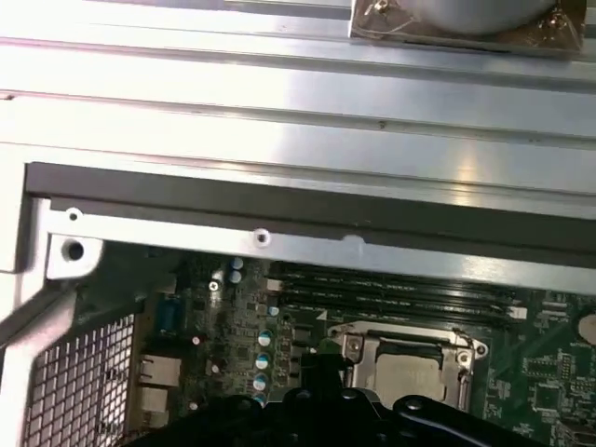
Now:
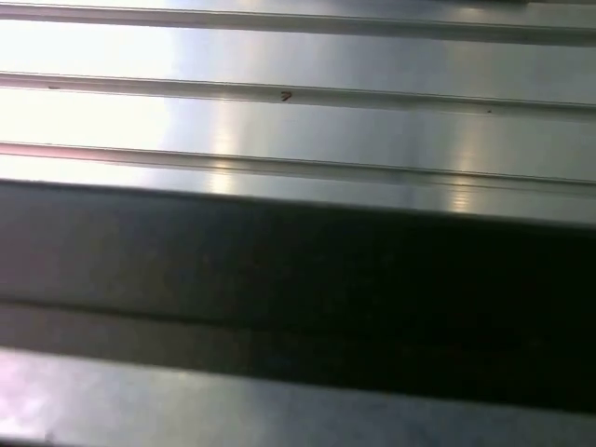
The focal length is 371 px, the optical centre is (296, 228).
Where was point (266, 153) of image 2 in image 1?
[365, 167]
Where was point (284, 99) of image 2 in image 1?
[381, 127]
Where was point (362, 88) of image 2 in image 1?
[438, 121]
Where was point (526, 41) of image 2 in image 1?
[560, 88]
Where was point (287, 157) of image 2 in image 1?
[381, 171]
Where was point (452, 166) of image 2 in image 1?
[504, 180]
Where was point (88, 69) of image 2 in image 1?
[229, 100]
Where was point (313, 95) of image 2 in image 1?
[400, 124]
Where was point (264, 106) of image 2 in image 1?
[363, 132]
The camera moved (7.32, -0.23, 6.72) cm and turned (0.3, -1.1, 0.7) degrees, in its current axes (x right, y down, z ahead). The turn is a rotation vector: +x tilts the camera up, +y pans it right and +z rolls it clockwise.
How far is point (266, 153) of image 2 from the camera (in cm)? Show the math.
Same point in image 1: (365, 167)
Lens distortion: small
Without the rotation = (365, 167) rotated by (-0.3, 1.1, -0.7) degrees = (372, 168)
Disparity in x = 372 − 266 = 106 px
Pixels from centre = 372 − 296 = 76 px
Depth = (focal length × move right − pixels from centre × move ahead) / disparity = (371 × 7.32 − 76 × 6.72) / 106 = (2715.72 − 510.72) / 106 = 2205 / 106 = 20.8 cm
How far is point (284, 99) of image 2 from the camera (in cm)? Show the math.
Same point in image 1: (381, 127)
Lens distortion: small
Without the rotation = (381, 127) rotated by (-0.3, 1.1, -0.7) degrees = (387, 128)
Disparity in x = 387 − 284 = 103 px
Pixels from centre = 387 − 296 = 91 px
Depth = (focal length × move right − pixels from centre × move ahead) / disparity = (371 × 7.32 − 91 × 6.72) / 103 = (2715.72 − 611.52) / 103 = 2104.2 / 103 = 20.4 cm
